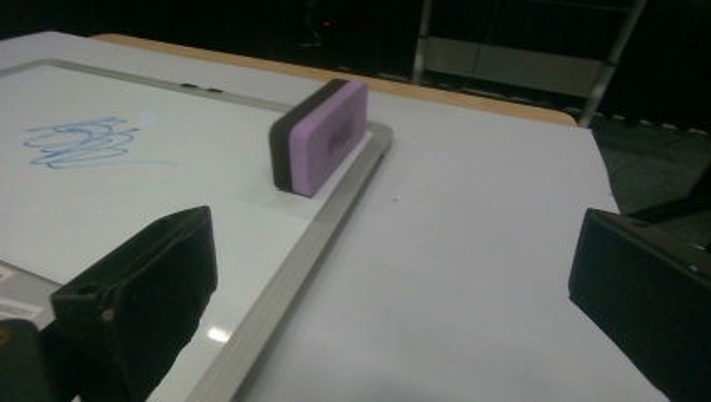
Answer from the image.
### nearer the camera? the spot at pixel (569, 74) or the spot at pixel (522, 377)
the spot at pixel (522, 377)

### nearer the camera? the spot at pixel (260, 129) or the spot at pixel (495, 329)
the spot at pixel (495, 329)

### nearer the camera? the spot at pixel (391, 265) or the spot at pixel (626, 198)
the spot at pixel (391, 265)

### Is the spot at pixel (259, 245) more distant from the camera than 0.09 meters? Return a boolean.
true

